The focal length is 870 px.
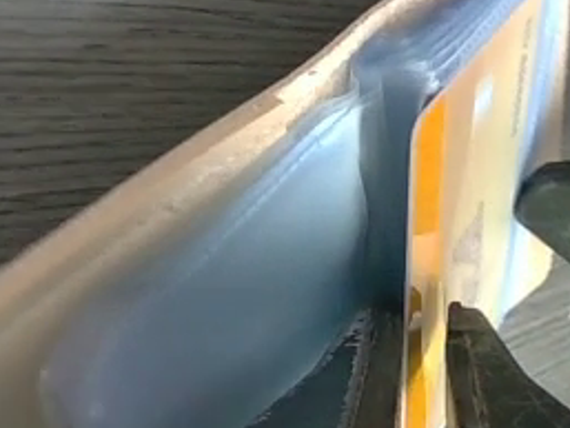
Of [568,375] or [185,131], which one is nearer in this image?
[185,131]

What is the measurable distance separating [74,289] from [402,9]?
0.069 metres

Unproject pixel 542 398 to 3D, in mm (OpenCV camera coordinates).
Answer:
(29, 21, 95)

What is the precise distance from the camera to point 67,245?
12.8cm

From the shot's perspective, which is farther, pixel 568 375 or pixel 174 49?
pixel 568 375

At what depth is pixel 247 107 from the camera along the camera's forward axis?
0.456 feet

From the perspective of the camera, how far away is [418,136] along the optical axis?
0.440ft

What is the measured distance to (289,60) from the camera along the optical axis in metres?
0.144

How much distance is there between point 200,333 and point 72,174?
0.030 meters

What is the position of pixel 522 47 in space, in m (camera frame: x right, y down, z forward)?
(0.046, -0.032, 0.163)

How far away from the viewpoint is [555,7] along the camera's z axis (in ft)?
0.580

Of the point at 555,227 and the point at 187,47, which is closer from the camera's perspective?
the point at 187,47

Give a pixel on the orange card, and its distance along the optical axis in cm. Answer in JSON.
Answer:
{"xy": [475, 167], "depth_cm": 15.8}

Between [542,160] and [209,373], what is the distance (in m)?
0.099

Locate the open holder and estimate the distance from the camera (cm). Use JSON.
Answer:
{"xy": [176, 311], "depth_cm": 13.3}

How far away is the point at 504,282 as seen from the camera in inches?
7.63

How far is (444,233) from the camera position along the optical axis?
0.153 metres

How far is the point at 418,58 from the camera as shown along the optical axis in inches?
5.28

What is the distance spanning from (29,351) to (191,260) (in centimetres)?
2.5
